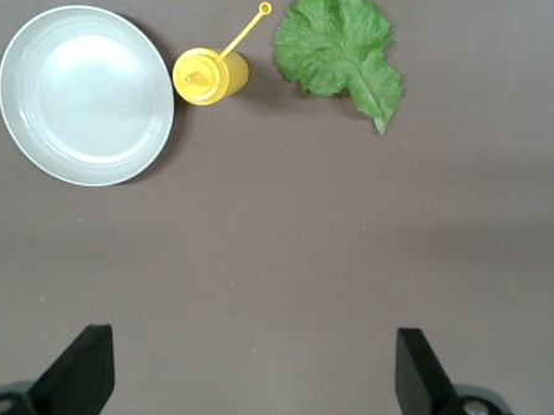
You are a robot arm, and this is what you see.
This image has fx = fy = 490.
Straight-line range from the fingertips to the lettuce leaf: 400 mm.
Distance from the claw tips to the yellow squeeze bottle is estimated at 265 mm.
